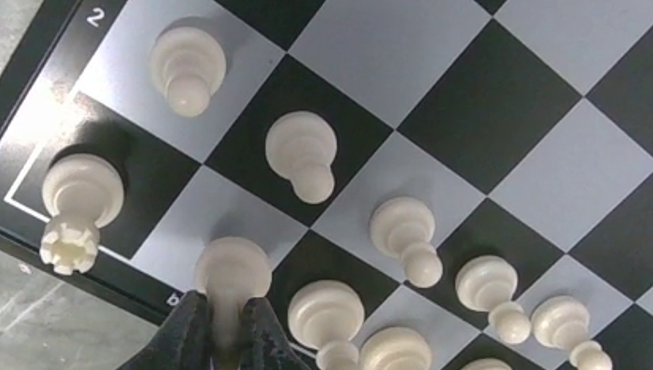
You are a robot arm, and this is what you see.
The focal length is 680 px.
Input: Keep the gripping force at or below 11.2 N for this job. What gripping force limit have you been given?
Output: The gripping force must not go above 11.2 N.
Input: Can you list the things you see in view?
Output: I see a white rook, several white pawns and other white chess pieces, a black and grey chessboard, a dark gripper and a grey surface beyond the board.
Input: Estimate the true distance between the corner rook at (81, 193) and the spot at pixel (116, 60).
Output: About 29 millimetres.
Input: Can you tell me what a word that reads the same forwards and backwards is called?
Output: A palindrome
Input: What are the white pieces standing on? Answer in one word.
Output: Chessboard
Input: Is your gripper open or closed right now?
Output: My gripper's dark fingers look closed around a white piece.
